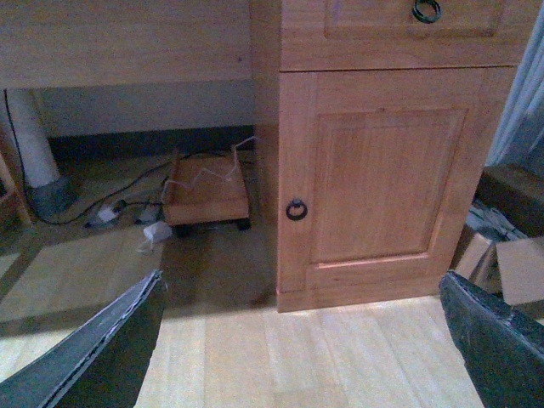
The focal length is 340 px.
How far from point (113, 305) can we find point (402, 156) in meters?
0.61

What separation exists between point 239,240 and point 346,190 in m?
0.55

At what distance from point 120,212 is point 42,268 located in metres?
0.34

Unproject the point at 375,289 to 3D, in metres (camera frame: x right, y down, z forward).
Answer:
(0.223, 0.176, 0.731)

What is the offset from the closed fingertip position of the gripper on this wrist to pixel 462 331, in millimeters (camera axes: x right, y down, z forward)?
(43, 10, -11)

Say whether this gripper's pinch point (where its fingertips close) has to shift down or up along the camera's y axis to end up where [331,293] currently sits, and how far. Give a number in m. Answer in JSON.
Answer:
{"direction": "down", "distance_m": 0.158}

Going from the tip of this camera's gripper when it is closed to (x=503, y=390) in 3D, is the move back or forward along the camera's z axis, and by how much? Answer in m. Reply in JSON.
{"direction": "back", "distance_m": 0.024}

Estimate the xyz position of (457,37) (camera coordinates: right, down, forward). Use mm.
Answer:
(287, -264, 519)

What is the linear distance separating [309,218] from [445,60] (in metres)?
0.35

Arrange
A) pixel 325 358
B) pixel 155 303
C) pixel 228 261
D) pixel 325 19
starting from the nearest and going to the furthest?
pixel 155 303, pixel 325 19, pixel 325 358, pixel 228 261

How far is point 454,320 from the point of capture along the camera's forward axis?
0.09 m

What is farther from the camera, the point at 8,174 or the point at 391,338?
the point at 8,174

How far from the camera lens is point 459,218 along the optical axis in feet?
2.31

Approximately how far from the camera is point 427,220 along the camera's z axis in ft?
2.30

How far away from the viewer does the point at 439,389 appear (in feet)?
2.10

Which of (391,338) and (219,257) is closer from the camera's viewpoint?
(391,338)

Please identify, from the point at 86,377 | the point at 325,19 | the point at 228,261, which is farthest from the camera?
the point at 228,261

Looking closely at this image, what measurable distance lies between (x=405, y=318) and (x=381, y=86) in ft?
1.77

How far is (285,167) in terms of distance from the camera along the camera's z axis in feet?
1.98

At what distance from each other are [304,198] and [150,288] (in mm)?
554

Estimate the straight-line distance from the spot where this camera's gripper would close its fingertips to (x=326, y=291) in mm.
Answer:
637

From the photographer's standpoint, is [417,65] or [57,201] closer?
[417,65]

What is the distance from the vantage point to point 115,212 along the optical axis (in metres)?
1.28

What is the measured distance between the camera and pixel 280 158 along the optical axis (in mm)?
590

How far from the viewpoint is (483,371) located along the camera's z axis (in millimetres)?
83

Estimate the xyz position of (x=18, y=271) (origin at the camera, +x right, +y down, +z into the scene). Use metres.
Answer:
(-0.752, 0.188, 0.993)

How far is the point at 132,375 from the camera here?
8.2 centimetres
